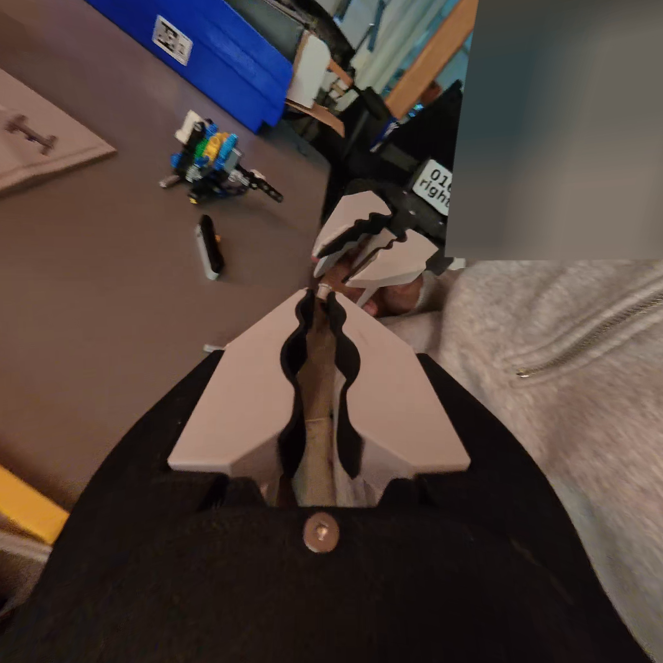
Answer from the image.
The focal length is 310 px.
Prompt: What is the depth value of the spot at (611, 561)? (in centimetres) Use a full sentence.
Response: The distance from the camera to the spot at (611, 561) is 13.3 cm.

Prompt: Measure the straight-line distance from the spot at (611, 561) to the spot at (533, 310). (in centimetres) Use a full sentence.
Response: A straight line from the spot at (611, 561) to the spot at (533, 310) would be 13.6 cm long.

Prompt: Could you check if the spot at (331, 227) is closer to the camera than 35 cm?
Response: Yes.

